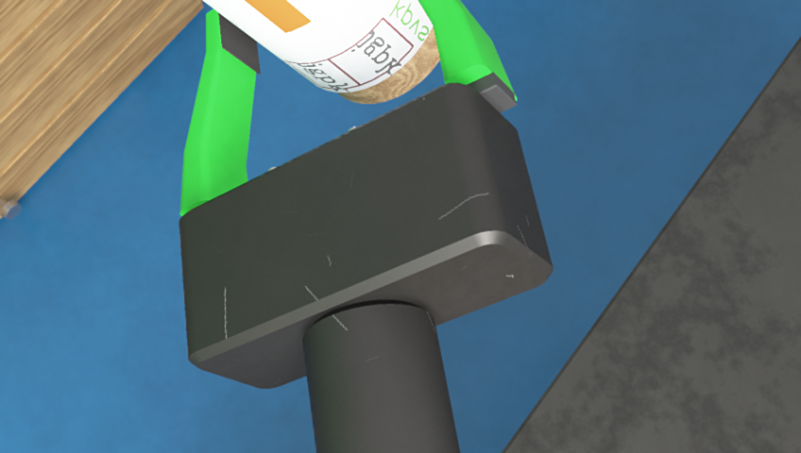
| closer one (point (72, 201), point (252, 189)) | Point (252, 189) |
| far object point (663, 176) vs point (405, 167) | Point (663, 176) |
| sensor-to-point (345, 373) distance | 304 mm |
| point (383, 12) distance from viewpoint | 393 mm |
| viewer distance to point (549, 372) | 1284 mm |
